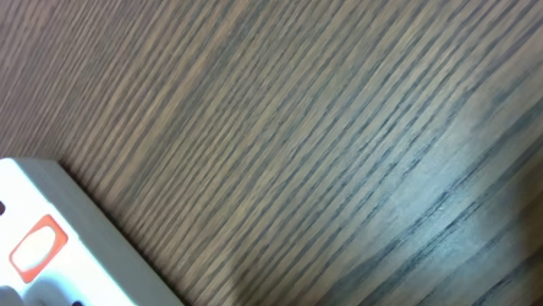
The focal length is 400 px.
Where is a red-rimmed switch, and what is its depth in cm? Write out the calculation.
Location: (44, 241)
Edges: (17, 270), (58, 226)
Size in the image = √((58 − 17)² + (270 − 226)²) = 60 px
True size ≈ 2.1 cm
Distance = focal length × true size / size in the image = 400 × 2.1 / 60 = 14.0 cm
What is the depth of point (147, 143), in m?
0.151
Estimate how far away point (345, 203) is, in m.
0.120
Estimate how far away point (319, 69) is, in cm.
12.3
